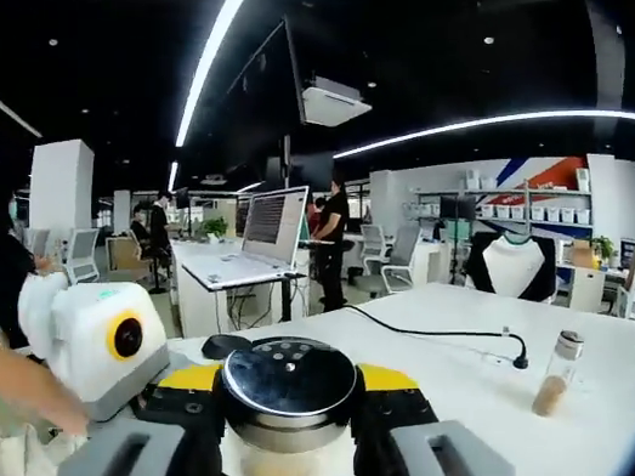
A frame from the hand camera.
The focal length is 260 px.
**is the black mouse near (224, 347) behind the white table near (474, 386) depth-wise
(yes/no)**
yes

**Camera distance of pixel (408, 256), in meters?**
2.098 m

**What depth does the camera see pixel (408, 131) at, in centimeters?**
378.0 cm

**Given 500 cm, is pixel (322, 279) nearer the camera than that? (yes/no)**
yes

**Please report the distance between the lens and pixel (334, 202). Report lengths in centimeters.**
225.5 cm

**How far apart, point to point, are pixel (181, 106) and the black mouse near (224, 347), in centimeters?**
395.8 cm

